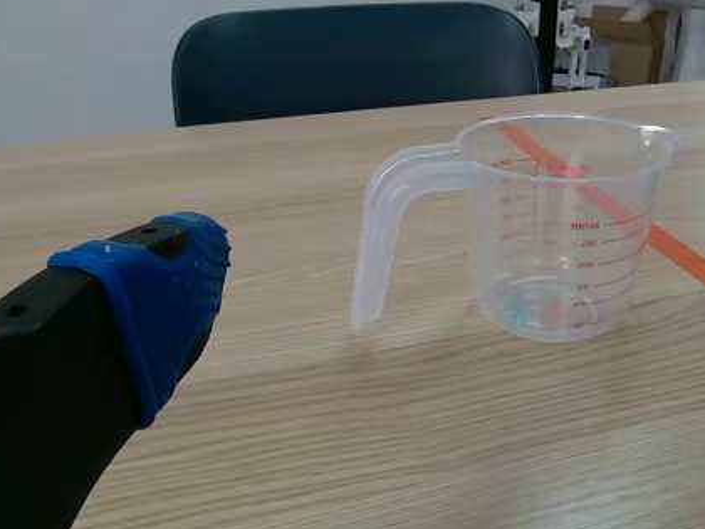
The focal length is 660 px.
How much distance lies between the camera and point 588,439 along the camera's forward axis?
240 mm

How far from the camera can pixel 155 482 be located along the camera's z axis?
0.784 feet

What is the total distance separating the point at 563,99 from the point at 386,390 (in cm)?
49.2

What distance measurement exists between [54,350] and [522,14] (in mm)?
2002

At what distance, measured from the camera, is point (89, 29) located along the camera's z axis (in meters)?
1.366

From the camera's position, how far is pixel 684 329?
11.68 inches

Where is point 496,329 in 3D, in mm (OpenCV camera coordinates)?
(68, 31, 309)

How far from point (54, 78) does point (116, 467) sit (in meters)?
1.318

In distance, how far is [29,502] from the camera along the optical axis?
2.97 inches

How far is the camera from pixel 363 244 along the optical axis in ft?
0.960

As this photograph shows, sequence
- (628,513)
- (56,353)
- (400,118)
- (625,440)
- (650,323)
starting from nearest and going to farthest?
1. (56,353)
2. (628,513)
3. (625,440)
4. (650,323)
5. (400,118)

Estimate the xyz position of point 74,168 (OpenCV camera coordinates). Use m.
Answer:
(-0.217, -0.076, 0.539)

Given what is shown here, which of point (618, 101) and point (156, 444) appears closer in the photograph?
point (156, 444)

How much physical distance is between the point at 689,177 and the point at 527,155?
227 millimetres

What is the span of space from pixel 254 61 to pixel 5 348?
28.66 inches

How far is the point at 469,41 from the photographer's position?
80.0cm

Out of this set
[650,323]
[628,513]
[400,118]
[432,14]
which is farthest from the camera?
[432,14]

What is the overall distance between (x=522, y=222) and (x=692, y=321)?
0.111 m

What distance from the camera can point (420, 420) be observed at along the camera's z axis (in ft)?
0.842

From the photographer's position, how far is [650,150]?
289mm

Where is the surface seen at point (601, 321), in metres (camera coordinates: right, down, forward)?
(0.114, 0.026, 0.294)

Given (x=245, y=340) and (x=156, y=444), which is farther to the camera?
(x=245, y=340)

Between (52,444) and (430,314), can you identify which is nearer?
(52,444)
